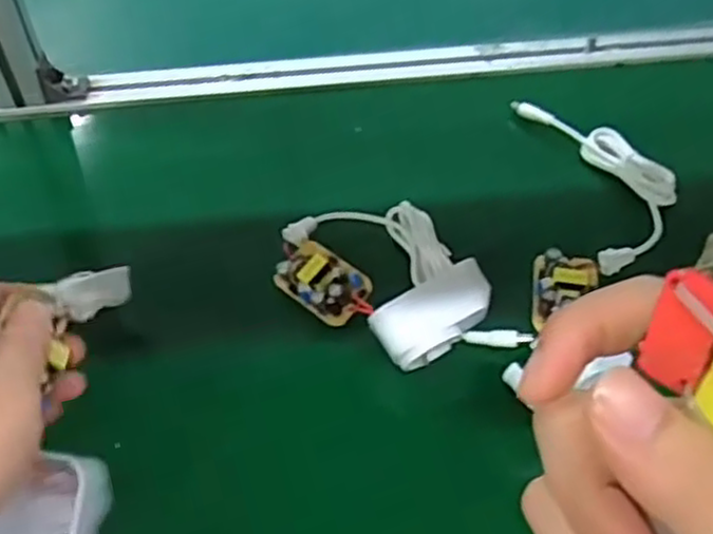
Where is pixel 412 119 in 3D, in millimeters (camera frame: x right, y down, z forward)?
(52, -137, 696)

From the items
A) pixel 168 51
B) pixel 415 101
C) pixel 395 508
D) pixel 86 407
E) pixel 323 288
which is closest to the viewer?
pixel 395 508

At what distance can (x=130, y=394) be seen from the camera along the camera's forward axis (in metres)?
0.520

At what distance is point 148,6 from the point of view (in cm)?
99.6

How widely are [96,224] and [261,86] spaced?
0.213m

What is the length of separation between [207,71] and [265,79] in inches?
2.04

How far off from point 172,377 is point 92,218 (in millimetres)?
247

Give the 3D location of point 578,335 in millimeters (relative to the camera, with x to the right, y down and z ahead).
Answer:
(56, 17, 192)

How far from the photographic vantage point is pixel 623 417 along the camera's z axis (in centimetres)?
16.3

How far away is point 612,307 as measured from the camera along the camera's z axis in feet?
0.638

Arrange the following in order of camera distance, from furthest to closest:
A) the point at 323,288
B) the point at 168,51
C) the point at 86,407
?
the point at 168,51 → the point at 86,407 → the point at 323,288

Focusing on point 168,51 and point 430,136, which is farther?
point 168,51

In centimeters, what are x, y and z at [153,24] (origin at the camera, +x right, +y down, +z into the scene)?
(-27.8, -33.3, 101.1)

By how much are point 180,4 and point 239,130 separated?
1.275 feet

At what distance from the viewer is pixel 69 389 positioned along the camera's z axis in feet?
1.169

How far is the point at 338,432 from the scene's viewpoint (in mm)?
457

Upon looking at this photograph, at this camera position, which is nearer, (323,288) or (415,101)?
(323,288)

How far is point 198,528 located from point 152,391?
133 millimetres

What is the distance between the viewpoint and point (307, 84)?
680 millimetres

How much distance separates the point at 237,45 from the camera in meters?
1.036

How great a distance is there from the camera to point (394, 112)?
0.698 m

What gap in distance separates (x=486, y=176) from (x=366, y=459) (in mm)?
333

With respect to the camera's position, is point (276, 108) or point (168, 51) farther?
point (168, 51)
